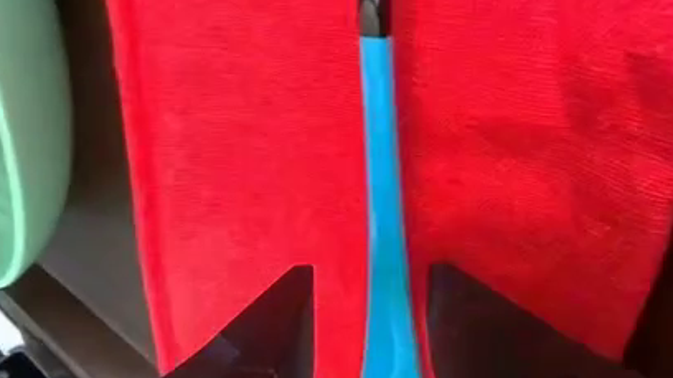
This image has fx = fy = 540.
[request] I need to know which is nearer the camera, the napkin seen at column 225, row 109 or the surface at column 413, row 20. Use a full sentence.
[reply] Of the napkin seen at column 225, row 109 and the surface at column 413, row 20, the camera is closer to the surface at column 413, row 20.
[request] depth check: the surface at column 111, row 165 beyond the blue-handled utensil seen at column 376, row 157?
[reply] Yes
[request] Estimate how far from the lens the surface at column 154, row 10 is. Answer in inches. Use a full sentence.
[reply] The surface at column 154, row 10 lies at roughly 4.9 in from the camera.
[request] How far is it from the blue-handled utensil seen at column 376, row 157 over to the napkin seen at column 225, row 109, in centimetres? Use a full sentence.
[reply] The estimated distance from the napkin seen at column 225, row 109 to the blue-handled utensil seen at column 376, row 157 is 4.3 cm.
